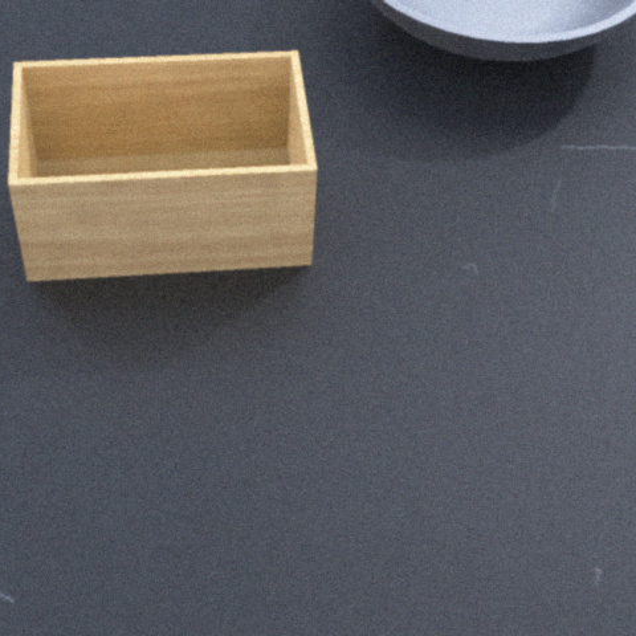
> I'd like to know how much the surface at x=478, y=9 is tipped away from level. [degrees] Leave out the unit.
0
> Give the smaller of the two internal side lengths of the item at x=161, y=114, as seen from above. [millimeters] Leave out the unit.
39
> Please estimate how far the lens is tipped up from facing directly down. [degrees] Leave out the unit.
39
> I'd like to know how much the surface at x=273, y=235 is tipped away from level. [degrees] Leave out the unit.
90
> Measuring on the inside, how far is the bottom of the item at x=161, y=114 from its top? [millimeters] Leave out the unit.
32
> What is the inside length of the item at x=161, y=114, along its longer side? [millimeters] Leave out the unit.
67
